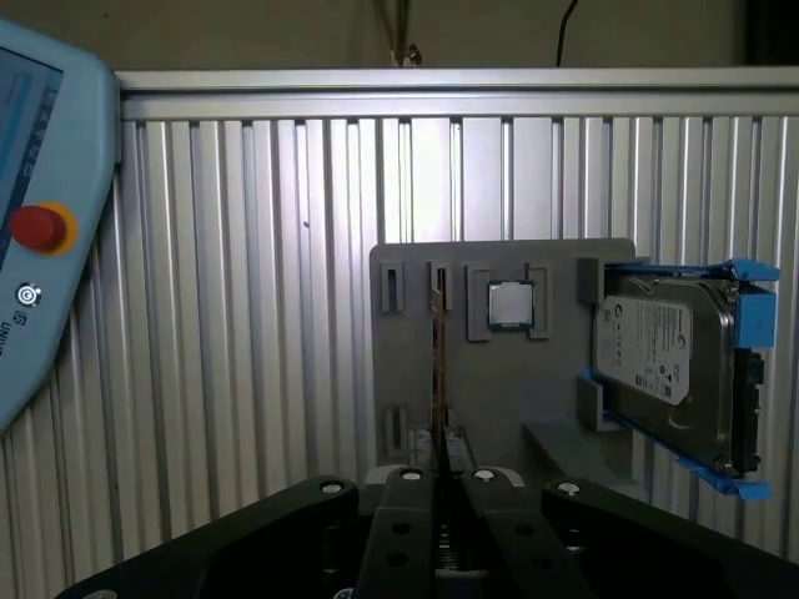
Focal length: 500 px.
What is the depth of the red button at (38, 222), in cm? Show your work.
Actual size ≈ 2.8 cm
Edge pixels: (38, 206), (38, 250)
Size in the image = 250 − 206 = 44 px
Distance from the camera = focal length × actual size ÷ size in the image = 500 × 2.8 ÷ 44 = 31.8 cm
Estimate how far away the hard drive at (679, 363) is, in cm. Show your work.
Actual size ≈ 10.2 cm
Edge pixels: (671, 447), (688, 273)
Size in the image = √((688 − 671)² + (447 − 273)²) = 175 px
Distance from the camera = focal length × actual size ÷ size in the image = 500 × 10.2 ÷ 175 = 29.1 cm
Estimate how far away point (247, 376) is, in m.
0.385
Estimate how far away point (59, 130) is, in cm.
33.1
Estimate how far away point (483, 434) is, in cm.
38.8
